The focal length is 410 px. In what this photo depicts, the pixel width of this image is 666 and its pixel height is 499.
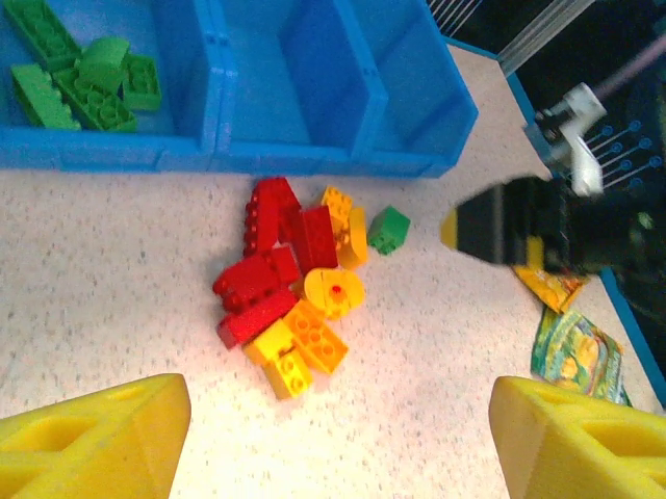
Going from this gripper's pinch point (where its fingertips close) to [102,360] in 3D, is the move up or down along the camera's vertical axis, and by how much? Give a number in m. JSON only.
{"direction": "down", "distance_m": 0.046}

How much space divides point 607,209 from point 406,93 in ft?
1.135

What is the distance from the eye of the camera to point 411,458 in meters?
0.375

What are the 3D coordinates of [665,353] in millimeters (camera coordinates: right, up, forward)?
(557, -176, 672)

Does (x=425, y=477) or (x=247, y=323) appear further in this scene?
(x=425, y=477)

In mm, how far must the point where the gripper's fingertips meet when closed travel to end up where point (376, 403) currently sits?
312

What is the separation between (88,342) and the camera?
11.34 inches

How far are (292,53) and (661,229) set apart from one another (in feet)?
1.370

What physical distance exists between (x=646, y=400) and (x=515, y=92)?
615 mm

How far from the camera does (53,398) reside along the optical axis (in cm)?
26.5

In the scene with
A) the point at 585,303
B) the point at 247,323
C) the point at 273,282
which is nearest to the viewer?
the point at 247,323

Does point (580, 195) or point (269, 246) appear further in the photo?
point (269, 246)

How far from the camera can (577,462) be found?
2.39 inches

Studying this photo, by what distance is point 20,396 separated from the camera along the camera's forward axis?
258 mm

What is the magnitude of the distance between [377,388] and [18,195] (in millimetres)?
341

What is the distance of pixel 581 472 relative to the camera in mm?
60

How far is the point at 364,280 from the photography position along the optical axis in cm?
43.4

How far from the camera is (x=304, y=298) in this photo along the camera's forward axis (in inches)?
14.14

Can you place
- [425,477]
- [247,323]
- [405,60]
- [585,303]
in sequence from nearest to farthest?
1. [247,323]
2. [425,477]
3. [405,60]
4. [585,303]

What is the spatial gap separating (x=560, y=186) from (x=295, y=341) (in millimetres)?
231

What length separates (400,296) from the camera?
1.473 feet

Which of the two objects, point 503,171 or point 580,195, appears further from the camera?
point 503,171

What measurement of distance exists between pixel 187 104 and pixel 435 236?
1.072 feet

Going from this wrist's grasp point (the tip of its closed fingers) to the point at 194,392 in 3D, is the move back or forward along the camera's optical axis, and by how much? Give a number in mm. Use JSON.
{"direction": "forward", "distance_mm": 215}

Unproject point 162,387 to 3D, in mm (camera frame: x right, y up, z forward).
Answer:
(-34, -28, 82)

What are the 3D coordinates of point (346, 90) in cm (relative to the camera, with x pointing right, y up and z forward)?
(1.3, 16.2, 41.3)

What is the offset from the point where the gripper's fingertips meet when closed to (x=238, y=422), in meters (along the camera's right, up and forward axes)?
(-0.075, -0.102, 0.223)
